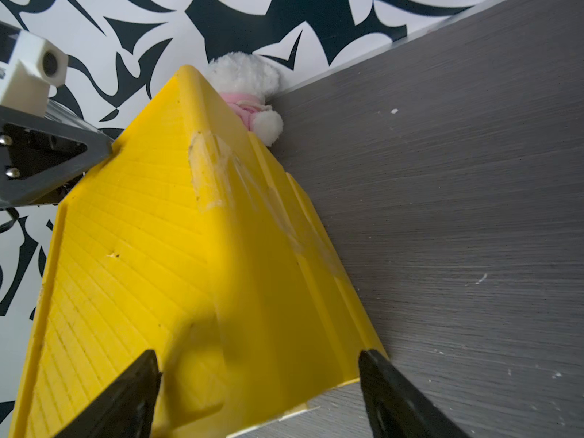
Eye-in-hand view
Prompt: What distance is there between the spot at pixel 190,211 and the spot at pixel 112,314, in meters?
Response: 0.071 m

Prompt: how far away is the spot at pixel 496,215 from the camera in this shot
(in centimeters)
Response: 25.1 cm

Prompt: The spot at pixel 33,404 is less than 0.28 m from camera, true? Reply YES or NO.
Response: YES

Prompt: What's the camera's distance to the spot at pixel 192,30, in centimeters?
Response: 40.8 cm

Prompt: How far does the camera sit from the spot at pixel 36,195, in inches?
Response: 6.3 in

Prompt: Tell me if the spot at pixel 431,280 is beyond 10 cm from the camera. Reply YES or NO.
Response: YES

